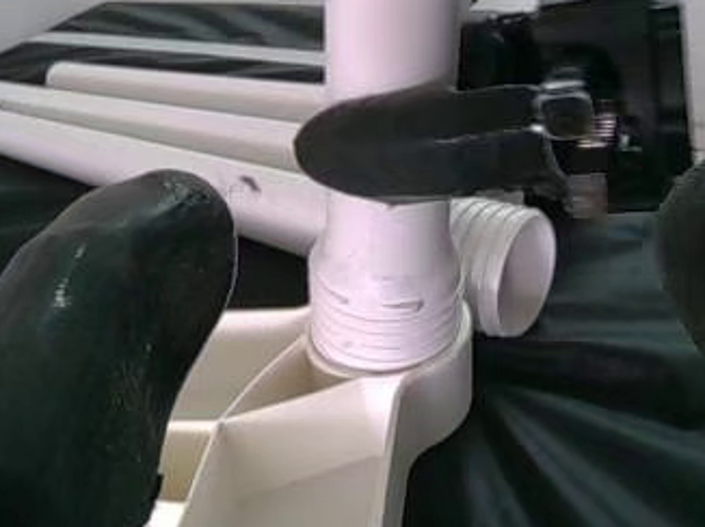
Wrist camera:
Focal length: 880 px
| point (x=124, y=11)/point (x=461, y=471) closer to camera | Point (x=461, y=471) |
| farther one between point (x=195, y=506) and point (x=31, y=197) | Point (x=31, y=197) |
| front-most of point (x=338, y=340), point (x=191, y=279) | Point (x=191, y=279) |
| d(point (x=132, y=415), point (x=461, y=471)) | 21.5 centimetres |
